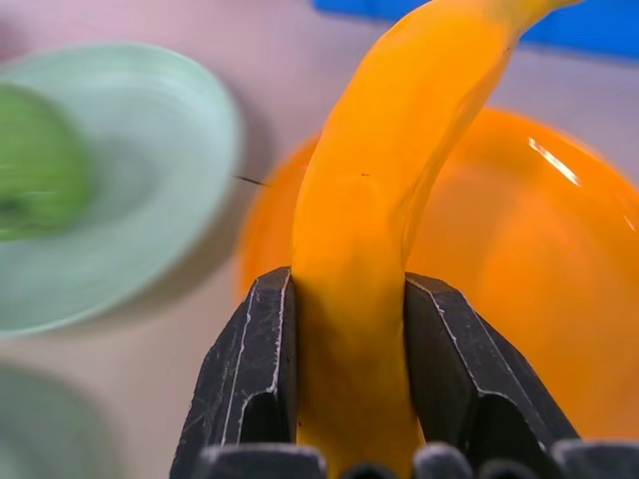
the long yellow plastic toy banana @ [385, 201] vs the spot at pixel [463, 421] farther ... the long yellow plastic toy banana @ [385, 201]
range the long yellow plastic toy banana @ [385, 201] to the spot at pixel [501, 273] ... 5 inches
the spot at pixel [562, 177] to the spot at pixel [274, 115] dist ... 7 inches
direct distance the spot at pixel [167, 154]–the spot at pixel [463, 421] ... 9 inches
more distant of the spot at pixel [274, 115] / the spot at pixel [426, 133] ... the spot at pixel [274, 115]
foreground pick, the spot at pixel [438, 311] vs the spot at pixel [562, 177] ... the spot at pixel [438, 311]
